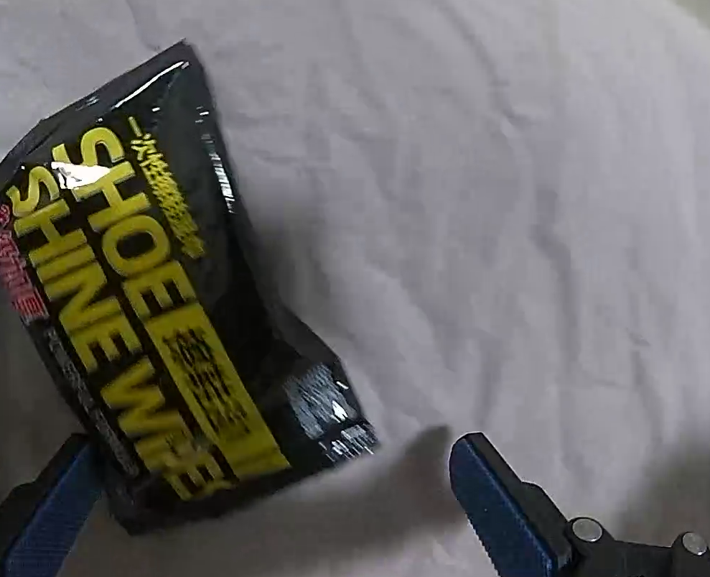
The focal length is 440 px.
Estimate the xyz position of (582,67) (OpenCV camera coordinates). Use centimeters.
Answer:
(6.7, -6.2, 10.2)

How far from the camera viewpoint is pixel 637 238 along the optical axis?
0.351ft

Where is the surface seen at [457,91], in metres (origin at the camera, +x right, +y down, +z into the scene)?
(0.027, -0.047, 0.098)

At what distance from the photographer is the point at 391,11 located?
94 millimetres

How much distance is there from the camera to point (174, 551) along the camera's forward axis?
98 mm

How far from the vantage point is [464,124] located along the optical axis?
9.9 centimetres

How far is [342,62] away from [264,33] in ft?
0.06

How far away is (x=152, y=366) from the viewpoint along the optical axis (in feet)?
0.27

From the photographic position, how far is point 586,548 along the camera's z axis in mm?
64

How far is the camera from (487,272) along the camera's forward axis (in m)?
0.10

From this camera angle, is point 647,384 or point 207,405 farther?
point 647,384

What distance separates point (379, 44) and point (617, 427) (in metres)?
0.12

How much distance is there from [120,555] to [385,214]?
11.8 cm

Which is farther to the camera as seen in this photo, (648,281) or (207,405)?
(648,281)

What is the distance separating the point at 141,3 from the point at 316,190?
0.07 m

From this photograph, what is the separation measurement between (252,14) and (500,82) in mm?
63

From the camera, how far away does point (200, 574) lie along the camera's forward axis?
0.322ft

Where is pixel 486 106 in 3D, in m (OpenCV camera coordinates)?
(0.034, -0.044, 0.100)

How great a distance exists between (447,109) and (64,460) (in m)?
0.12

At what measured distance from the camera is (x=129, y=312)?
3.16 inches
